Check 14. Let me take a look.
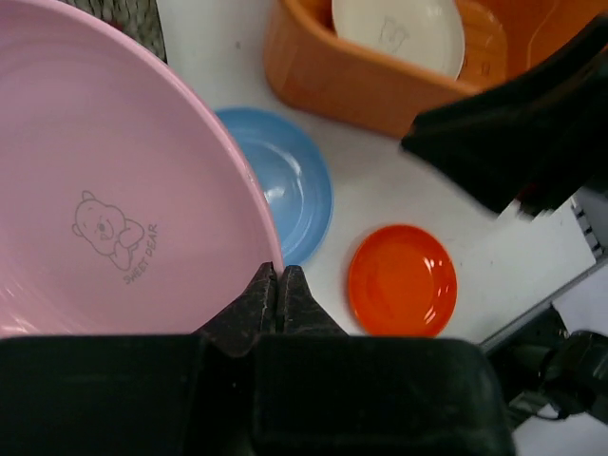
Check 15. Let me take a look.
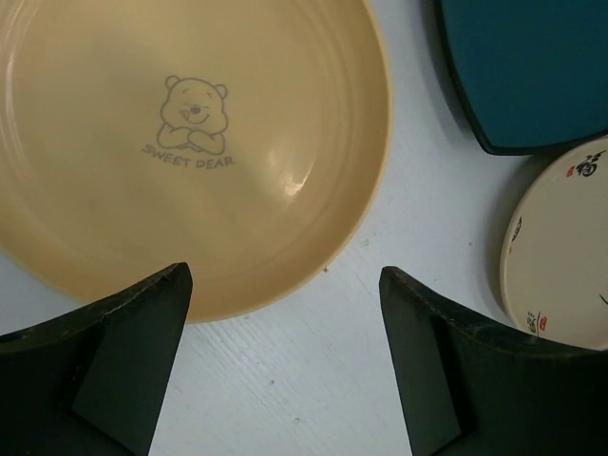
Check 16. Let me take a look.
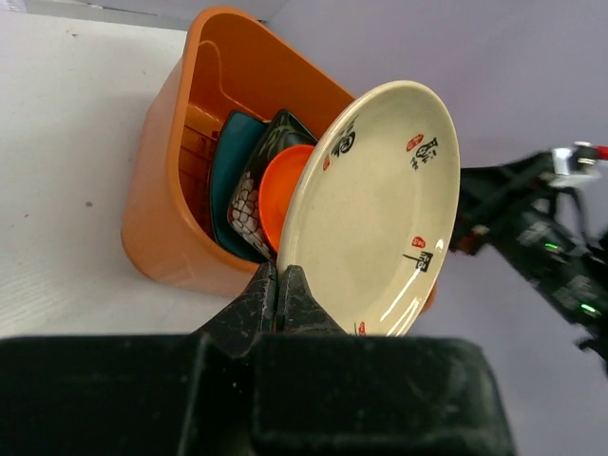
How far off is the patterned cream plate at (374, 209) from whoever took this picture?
7.7 inches

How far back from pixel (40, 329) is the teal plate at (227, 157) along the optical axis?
3.5 inches

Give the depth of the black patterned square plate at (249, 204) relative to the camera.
15.6 inches

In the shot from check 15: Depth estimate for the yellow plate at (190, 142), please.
7.6 inches

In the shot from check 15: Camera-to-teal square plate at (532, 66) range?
8.2 inches

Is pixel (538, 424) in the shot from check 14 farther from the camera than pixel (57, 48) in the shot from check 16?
yes

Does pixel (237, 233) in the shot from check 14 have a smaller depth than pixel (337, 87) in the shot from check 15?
yes

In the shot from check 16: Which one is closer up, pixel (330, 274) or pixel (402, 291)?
pixel (330, 274)

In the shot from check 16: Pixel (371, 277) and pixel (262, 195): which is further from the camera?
pixel (262, 195)

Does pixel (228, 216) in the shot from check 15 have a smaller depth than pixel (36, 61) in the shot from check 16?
yes

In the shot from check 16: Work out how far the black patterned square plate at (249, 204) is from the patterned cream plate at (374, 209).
8.7 inches

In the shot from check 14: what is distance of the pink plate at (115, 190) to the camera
6.5 inches

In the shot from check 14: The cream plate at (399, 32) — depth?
19.2 inches

